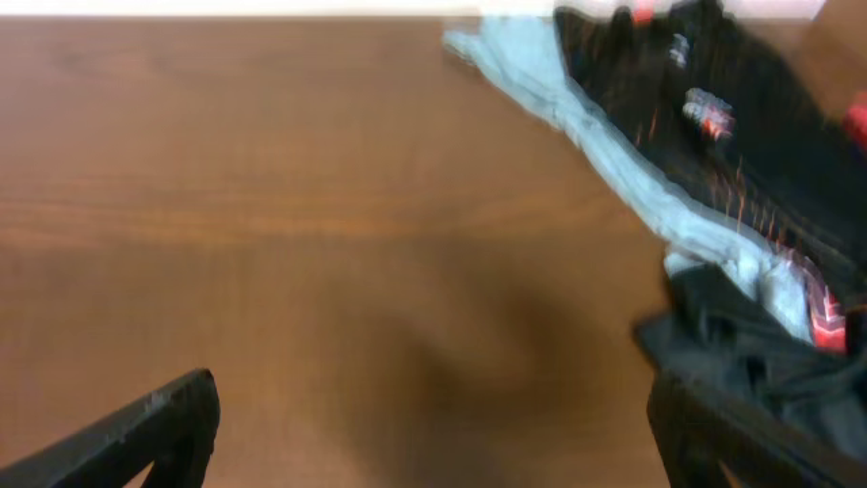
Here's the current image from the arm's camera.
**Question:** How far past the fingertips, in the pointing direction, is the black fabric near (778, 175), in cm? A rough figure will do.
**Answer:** around 26 cm

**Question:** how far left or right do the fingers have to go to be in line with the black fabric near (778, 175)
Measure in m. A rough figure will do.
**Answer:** right: 0.27 m

